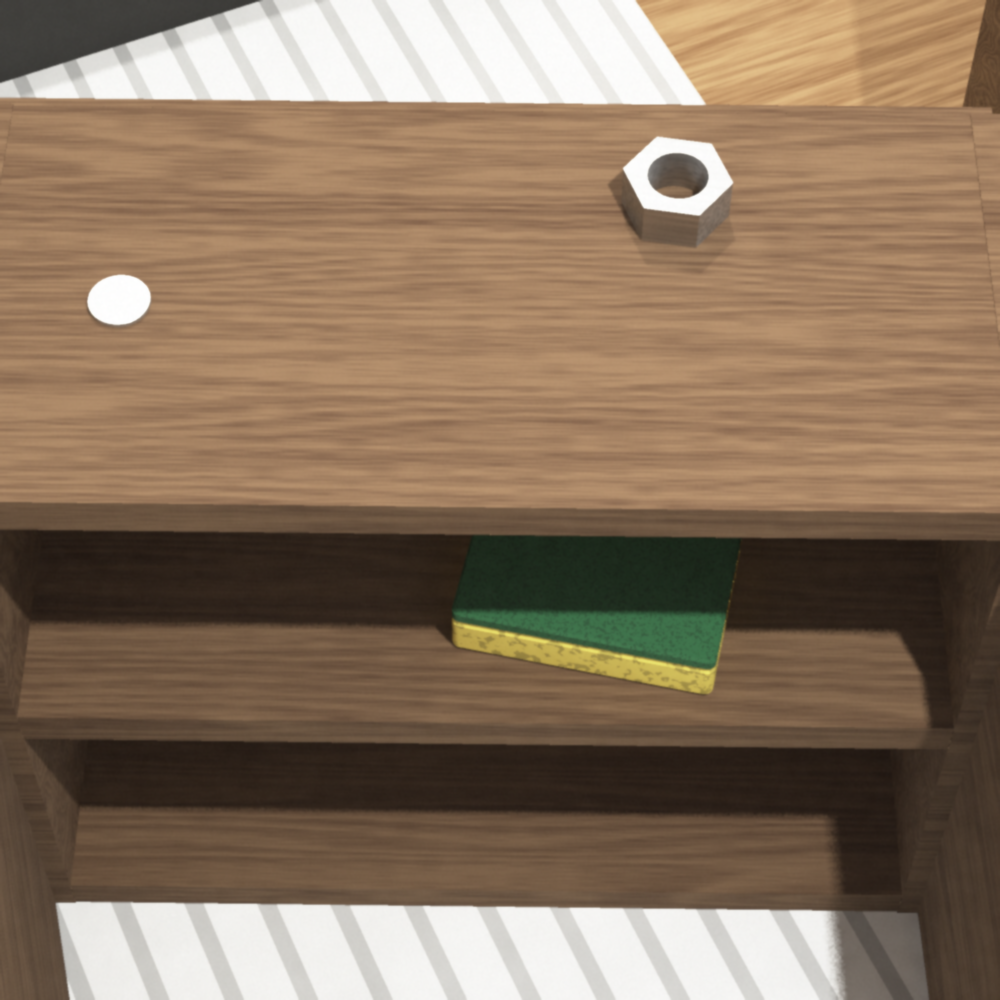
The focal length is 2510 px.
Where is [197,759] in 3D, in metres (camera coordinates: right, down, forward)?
(-0.126, 0.108, 1.047)

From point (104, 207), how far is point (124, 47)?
0.468 m

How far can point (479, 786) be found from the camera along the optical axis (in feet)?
3.411

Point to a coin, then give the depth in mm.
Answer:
(119, 301), 829 mm

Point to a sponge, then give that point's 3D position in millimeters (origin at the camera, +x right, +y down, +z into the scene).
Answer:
[601,603], at (36, 37, 899)

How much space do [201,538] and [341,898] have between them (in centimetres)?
17.3

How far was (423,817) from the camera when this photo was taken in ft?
3.385

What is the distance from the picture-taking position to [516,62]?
1.293 metres

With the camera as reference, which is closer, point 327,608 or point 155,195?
point 155,195

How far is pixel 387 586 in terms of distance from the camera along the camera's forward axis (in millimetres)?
932

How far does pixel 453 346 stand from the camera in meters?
0.821

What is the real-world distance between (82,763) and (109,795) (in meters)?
0.017

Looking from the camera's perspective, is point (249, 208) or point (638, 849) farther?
point (638, 849)

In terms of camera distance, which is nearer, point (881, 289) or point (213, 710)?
point (881, 289)

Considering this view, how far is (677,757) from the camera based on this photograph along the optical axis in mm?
1048

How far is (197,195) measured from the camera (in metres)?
0.858

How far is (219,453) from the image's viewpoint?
31.38 inches

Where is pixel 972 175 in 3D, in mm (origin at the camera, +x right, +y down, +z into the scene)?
(163, -112, 864)
